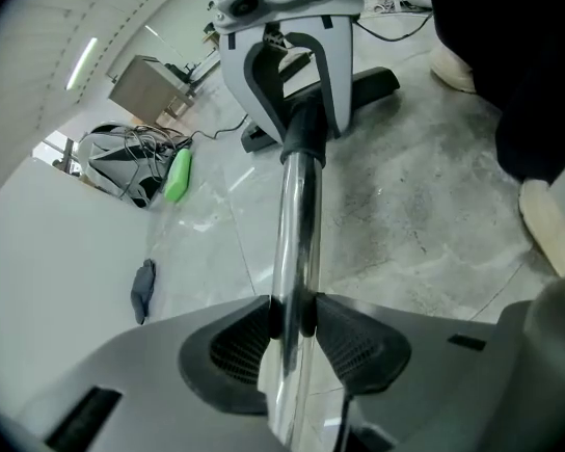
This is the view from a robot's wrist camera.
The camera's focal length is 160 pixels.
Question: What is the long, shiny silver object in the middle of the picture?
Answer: It is a metal tube that looks like a vacuum cleaner wand.

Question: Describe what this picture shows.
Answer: A gripper's two dark-padded jaws hold a shiny metal tube with a black end piece above a grey tiled floor, while another gripper grasps its far end and a person stands at the right.

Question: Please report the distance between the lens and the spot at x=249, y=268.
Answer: About 194 millimetres.

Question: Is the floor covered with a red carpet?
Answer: No, the floor is made of smooth grey tiles.

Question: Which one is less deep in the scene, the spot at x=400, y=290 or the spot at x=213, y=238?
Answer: The spot at x=400, y=290.

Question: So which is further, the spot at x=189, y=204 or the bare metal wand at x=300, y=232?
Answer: The spot at x=189, y=204.

